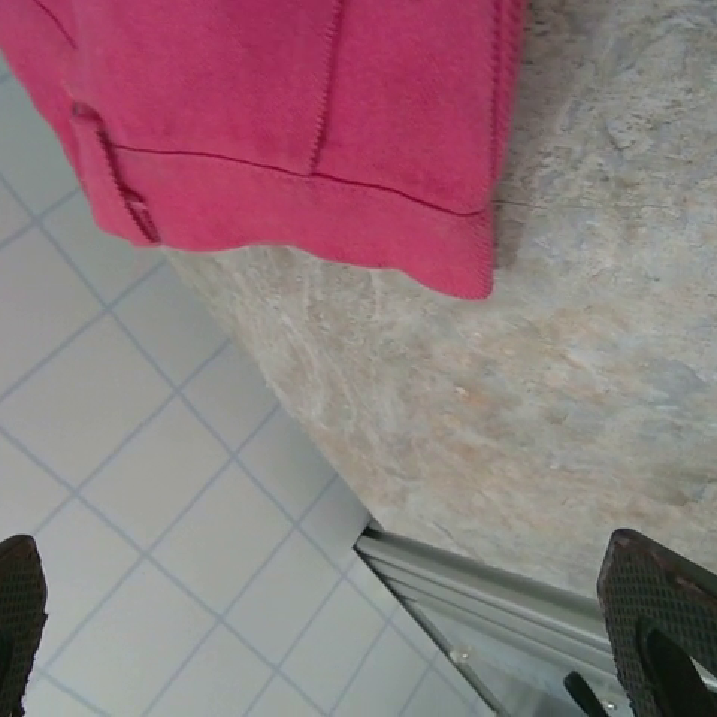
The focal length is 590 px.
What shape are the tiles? Square
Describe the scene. A folded pink garment with visible seams lies on a mottled beige and grey stone-like surface. White tiles with grey grout lines fill the left side, and a metal frame or rail runs along the lower edge of the surface. Dark, textured gripper fingers show at the lower left and right edges.
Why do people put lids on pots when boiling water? A lid traps heat, so the water boils faster.
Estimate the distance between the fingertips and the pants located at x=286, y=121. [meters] 0.109 m
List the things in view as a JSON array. ["pink folded garment", "mottled stone-like surface", "white tiles", "metal frame", "gripper fingers"]
